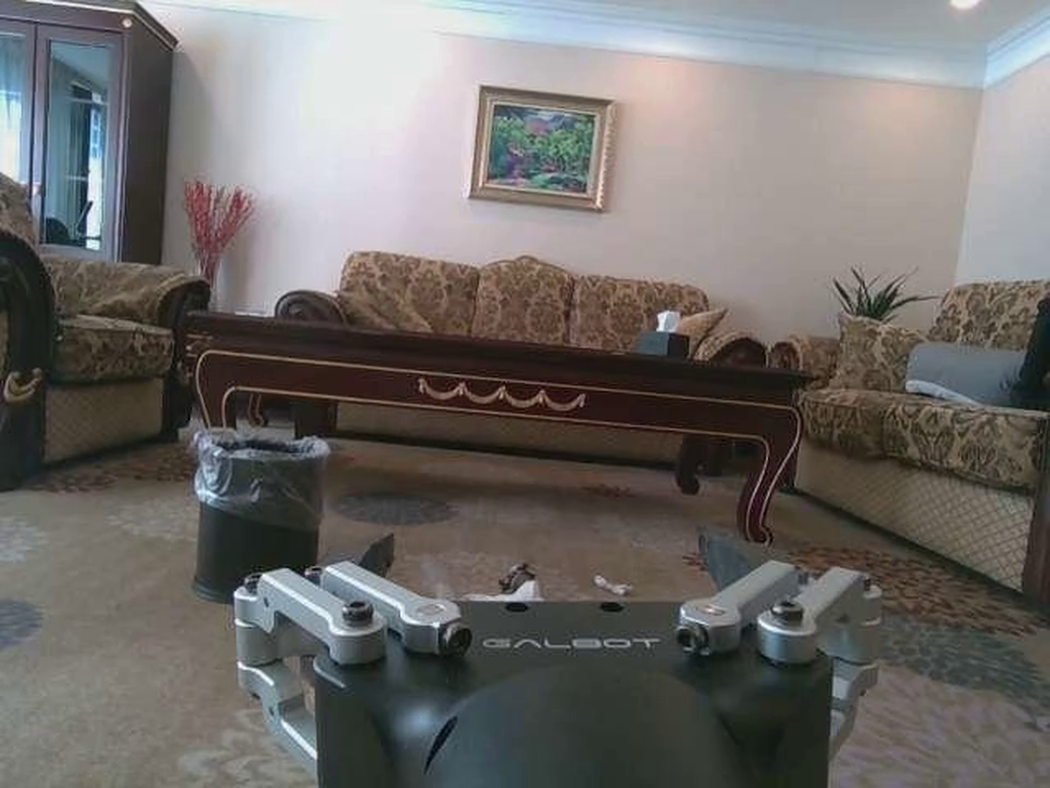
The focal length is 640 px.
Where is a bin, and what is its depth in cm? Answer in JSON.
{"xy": [258, 513], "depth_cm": 109.6}
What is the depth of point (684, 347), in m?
2.088
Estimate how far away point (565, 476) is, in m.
2.613
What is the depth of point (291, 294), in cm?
290.7
